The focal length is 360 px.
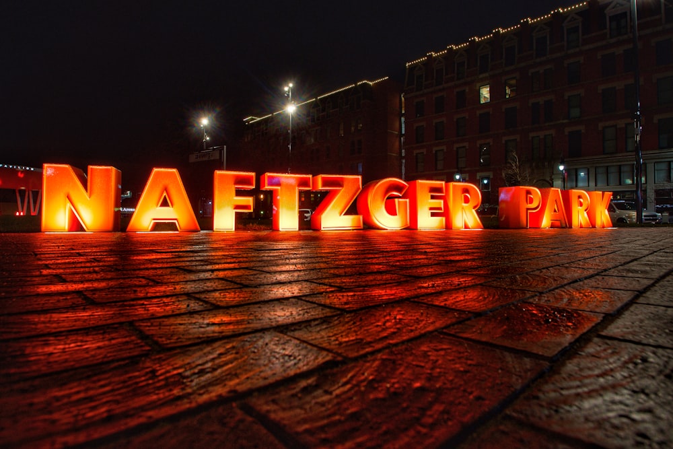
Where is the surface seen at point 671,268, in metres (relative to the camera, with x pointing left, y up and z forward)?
(-2.75, -0.36, 2.97)

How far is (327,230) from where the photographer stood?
10.6 metres

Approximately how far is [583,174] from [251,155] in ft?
83.1

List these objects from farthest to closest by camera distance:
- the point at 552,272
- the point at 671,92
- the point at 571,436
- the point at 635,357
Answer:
1. the point at 671,92
2. the point at 552,272
3. the point at 635,357
4. the point at 571,436

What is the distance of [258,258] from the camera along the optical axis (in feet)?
12.3

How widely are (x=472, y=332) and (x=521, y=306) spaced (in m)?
0.55

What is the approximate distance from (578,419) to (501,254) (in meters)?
3.71

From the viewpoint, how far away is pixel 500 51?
31.8 meters

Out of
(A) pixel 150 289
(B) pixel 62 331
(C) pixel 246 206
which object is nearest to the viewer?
(B) pixel 62 331

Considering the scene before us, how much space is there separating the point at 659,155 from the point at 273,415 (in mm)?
33966

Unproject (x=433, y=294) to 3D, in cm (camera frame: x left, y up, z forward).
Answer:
(-52, -38, 195)

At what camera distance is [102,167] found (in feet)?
26.7

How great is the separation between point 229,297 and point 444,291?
1.17m

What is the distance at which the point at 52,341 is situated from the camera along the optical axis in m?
1.17

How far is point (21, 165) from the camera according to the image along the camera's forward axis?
2877 centimetres

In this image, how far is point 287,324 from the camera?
139 centimetres

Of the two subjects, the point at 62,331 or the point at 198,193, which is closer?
the point at 62,331

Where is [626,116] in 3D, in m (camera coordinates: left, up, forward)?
(-21.16, 7.92, 26.48)

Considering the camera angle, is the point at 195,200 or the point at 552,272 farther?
the point at 195,200

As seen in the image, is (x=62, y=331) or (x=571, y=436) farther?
(x=62, y=331)

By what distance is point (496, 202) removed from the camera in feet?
102

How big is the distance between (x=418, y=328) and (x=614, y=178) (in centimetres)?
3320

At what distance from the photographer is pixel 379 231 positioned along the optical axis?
1006cm
